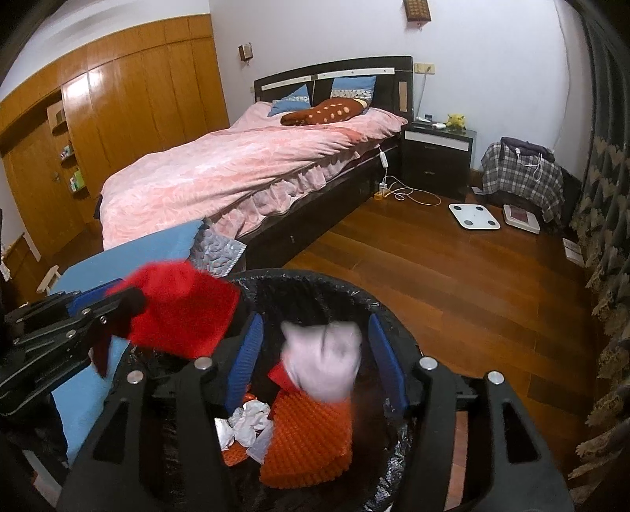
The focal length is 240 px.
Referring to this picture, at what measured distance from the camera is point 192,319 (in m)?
0.171

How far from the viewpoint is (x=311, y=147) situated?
103.5 cm

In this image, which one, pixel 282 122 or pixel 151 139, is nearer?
pixel 282 122

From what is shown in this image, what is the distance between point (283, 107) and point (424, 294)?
1.995 m

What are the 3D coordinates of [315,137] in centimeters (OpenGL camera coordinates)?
(-0.2, 59.6, -108.5)

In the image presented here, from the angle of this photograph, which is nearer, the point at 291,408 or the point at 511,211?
the point at 291,408

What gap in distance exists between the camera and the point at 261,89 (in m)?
2.330

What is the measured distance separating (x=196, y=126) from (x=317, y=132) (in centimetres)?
266.9

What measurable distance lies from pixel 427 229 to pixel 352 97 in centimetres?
118.8

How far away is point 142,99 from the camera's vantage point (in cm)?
196.4

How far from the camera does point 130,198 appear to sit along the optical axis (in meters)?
0.680

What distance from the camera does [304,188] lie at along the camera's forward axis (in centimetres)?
109.2

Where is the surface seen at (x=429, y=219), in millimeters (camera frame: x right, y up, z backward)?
(662, 224, -1286)

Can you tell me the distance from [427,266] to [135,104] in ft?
11.597

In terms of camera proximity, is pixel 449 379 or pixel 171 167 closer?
pixel 449 379

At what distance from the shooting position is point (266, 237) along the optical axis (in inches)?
38.22

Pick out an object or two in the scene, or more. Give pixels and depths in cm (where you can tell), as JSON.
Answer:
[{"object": "black bag-lined trash bin", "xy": [315, 276], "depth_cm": 30.3}, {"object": "red cloth", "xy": [177, 311], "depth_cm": 16.0}, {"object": "pink sock", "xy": [321, 362]}]

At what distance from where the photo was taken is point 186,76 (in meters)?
2.254
